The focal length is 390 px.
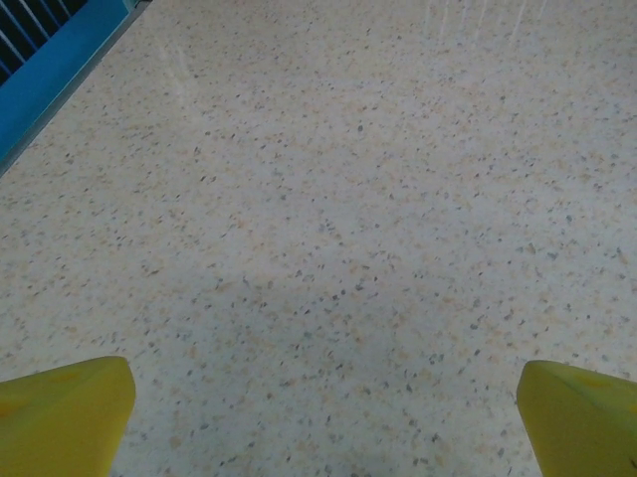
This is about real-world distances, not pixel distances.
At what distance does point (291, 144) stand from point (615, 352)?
0.637 feet

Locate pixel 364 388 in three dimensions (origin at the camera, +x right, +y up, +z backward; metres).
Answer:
(0.019, -0.062, -0.159)

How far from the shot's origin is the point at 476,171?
8.57 inches

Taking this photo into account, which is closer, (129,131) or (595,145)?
(595,145)

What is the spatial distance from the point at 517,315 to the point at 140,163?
0.228 m

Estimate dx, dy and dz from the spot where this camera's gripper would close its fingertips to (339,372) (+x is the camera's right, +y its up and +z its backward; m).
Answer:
(0.008, -0.023, -0.071)

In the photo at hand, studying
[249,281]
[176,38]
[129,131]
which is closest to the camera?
[249,281]

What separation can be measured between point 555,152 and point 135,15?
16.22 inches

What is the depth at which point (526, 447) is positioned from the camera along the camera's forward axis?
14.3 centimetres

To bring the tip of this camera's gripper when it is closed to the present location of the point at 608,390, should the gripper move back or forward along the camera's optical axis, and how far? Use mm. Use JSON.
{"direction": "back", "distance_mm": 20}

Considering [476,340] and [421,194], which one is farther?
[421,194]

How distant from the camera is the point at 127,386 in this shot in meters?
0.093

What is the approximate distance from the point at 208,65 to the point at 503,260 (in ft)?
0.829

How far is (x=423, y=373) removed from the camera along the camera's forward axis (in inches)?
6.32

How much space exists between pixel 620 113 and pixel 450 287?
0.166m

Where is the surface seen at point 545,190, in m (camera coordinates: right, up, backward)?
(0.122, 0.026, -0.206)

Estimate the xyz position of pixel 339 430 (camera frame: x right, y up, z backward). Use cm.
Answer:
(0.8, -7.6, -15.2)

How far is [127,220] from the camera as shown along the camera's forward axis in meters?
0.219

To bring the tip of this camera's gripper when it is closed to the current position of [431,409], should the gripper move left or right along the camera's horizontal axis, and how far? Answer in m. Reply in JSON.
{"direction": "right", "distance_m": 0.044}

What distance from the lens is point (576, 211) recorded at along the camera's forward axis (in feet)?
0.648

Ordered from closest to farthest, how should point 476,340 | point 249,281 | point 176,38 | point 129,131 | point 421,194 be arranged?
point 476,340 → point 249,281 → point 421,194 → point 129,131 → point 176,38

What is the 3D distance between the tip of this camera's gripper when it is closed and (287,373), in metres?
0.078

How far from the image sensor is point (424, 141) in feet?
0.766

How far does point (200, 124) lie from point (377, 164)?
0.404 feet

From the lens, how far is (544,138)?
0.227 metres

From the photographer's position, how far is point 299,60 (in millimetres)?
291

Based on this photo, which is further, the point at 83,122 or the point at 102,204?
the point at 83,122
